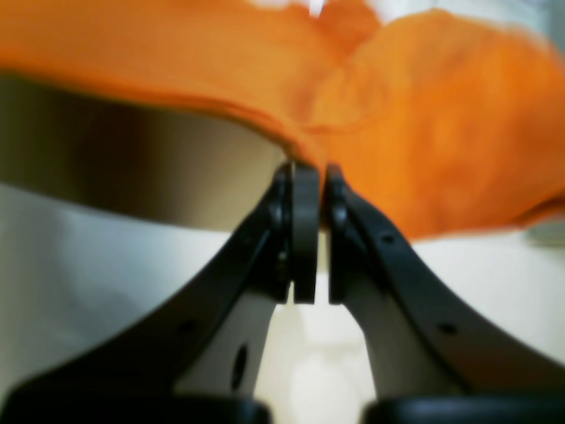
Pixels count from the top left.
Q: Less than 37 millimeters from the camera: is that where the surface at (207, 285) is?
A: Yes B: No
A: B
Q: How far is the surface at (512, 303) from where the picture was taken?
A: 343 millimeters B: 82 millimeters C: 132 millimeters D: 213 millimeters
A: A
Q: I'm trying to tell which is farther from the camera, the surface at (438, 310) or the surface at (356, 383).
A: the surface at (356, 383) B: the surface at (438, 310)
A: A
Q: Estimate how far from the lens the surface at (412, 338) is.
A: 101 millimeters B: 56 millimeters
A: B
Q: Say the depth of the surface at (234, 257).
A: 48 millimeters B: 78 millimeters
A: B
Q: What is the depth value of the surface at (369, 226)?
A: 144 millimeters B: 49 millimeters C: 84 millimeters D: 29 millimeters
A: C
